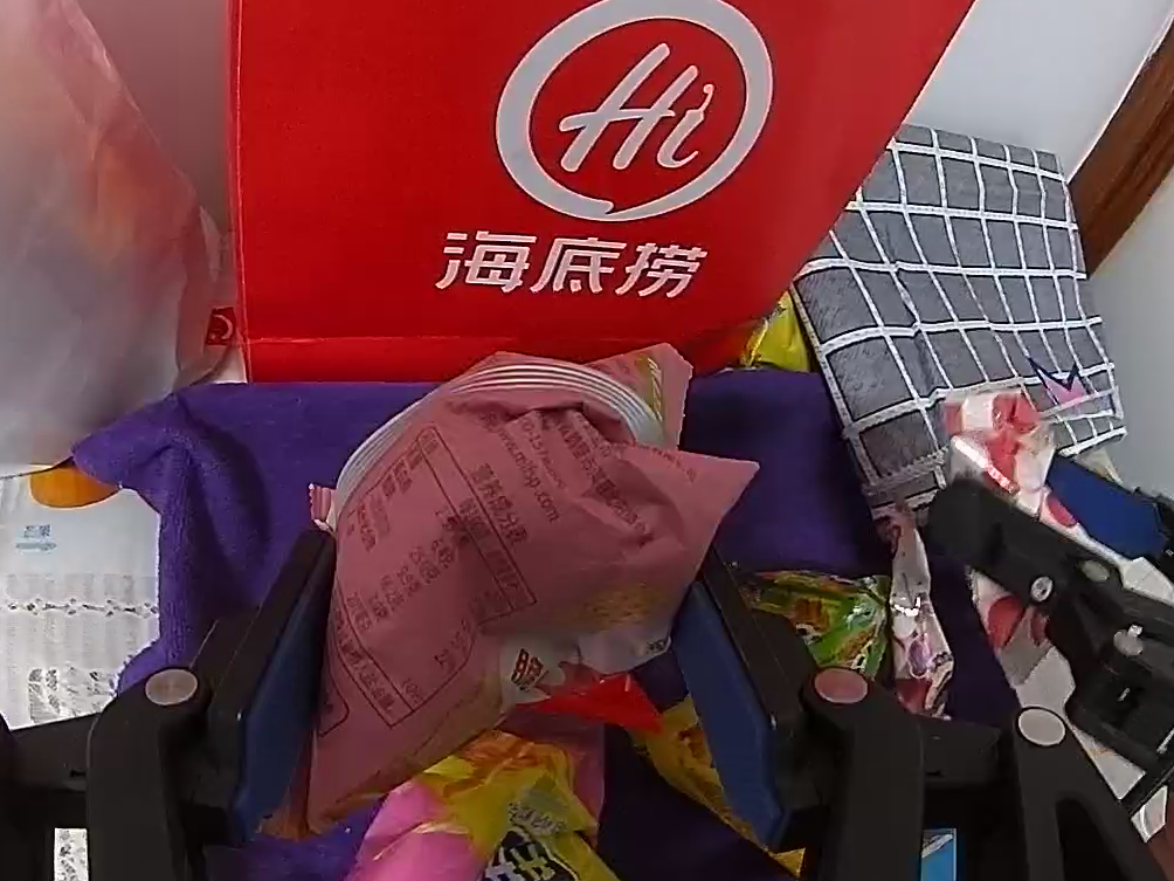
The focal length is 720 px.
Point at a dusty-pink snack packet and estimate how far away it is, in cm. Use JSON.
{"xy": [518, 545], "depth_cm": 9.5}
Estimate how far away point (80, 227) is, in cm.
18.1
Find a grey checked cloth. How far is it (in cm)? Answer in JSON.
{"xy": [947, 282], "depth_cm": 36.9}
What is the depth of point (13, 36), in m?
0.140
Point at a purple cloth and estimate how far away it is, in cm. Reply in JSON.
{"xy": [226, 461], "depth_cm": 23.3}
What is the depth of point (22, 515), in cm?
22.6
